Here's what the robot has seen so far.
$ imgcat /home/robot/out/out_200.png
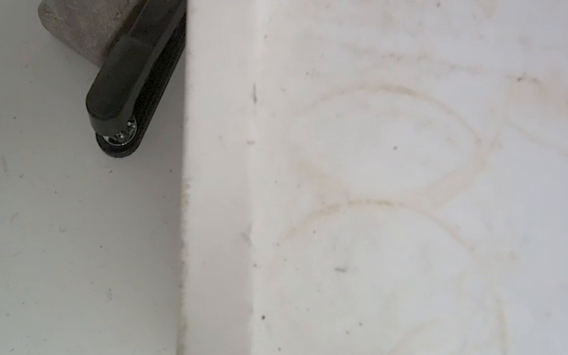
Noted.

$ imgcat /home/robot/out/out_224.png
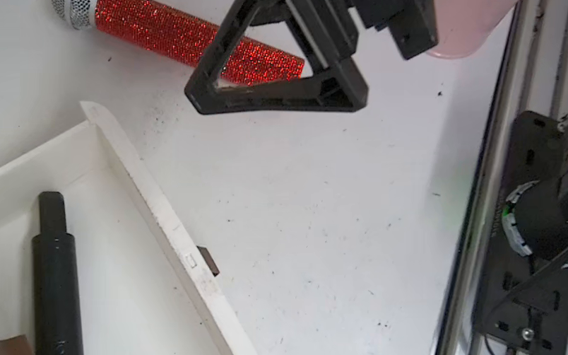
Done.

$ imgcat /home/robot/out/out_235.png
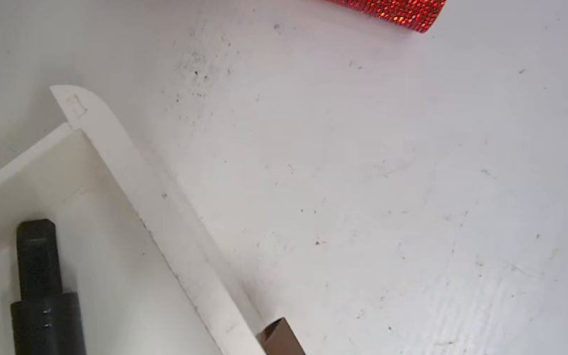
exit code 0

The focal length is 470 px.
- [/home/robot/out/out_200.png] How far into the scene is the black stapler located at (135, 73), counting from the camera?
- 332 millimeters
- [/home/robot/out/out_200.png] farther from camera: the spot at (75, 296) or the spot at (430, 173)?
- the spot at (75, 296)
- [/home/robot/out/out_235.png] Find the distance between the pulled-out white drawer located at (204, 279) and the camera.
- 177 millimeters
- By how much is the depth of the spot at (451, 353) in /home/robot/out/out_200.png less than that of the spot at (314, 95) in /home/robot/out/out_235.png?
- 145 millimeters
